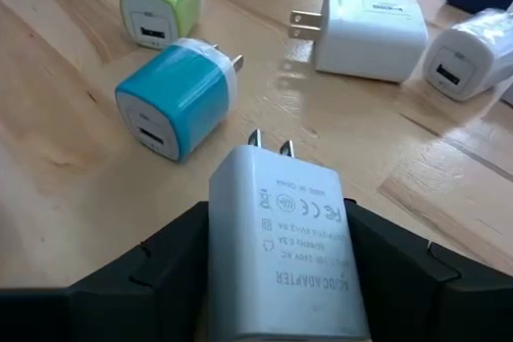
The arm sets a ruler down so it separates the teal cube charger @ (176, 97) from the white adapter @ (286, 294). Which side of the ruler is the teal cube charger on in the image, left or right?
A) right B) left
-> B) left
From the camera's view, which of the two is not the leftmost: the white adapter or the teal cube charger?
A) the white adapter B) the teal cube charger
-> A) the white adapter
